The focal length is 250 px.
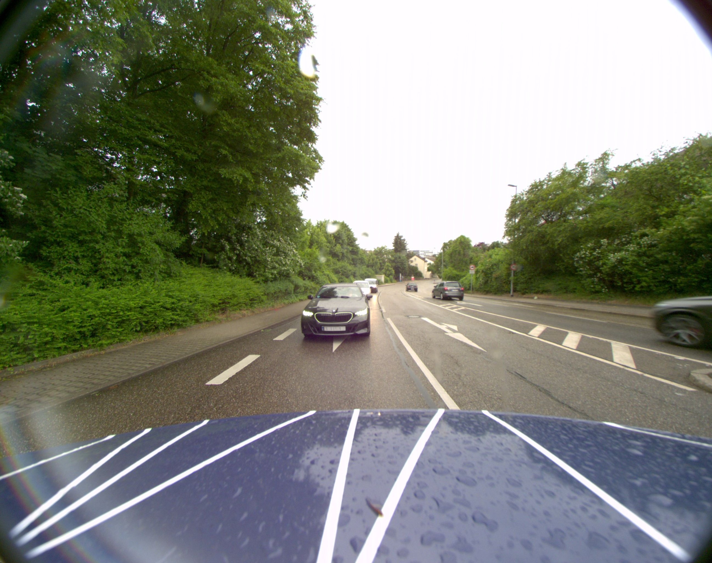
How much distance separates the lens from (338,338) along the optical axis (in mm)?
6164

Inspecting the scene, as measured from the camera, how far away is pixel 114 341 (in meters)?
5.48

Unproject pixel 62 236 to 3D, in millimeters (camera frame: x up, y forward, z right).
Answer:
(1118, 5897, -6952)

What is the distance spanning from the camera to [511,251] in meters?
23.9

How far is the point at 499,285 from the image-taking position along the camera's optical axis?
25.4 metres

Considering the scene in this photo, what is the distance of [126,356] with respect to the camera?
5484mm

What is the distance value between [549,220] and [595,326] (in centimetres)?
1461

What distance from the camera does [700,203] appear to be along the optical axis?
9.46m

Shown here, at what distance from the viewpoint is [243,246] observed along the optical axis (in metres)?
12.2

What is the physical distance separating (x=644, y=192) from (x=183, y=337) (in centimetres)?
2159

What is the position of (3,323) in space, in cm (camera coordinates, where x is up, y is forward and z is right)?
(-63, 409, -579)

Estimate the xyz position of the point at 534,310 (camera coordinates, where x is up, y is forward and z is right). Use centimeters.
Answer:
(-149, 1403, 994)

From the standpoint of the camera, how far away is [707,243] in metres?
9.92

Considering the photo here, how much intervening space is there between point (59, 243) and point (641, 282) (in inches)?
871

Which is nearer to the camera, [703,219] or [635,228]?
[703,219]

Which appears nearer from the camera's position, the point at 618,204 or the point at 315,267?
the point at 618,204

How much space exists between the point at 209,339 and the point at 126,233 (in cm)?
340

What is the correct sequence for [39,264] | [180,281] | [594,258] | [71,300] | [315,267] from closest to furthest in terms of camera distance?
1. [71,300]
2. [39,264]
3. [180,281]
4. [594,258]
5. [315,267]

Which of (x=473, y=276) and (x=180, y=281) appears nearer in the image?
(x=180, y=281)

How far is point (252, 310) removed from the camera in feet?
36.3

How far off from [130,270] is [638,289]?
21289mm

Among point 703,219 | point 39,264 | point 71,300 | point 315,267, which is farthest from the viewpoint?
point 315,267

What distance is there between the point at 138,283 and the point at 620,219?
20955 millimetres
